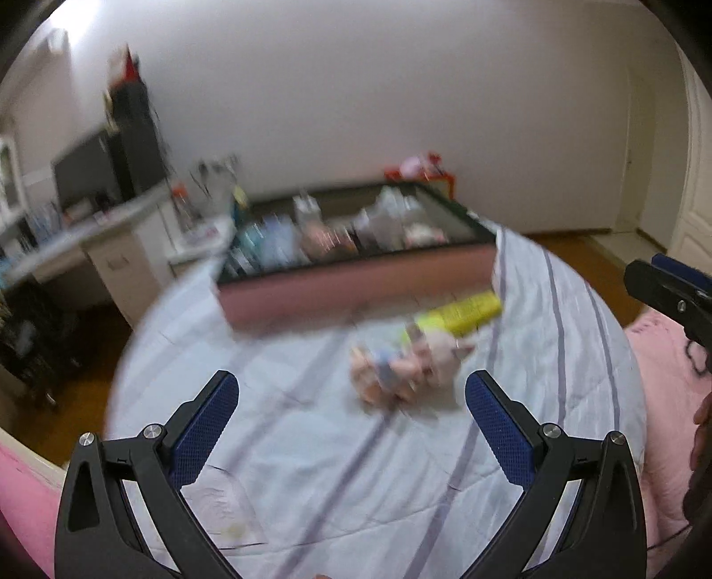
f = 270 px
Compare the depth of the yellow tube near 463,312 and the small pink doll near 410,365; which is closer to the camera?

small pink doll

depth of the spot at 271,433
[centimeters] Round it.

16

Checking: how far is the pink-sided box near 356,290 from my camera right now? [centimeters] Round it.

24

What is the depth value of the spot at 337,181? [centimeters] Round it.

132

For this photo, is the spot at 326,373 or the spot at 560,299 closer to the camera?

spot at 326,373

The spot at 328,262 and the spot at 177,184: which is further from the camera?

spot at 177,184

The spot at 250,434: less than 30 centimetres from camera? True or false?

true

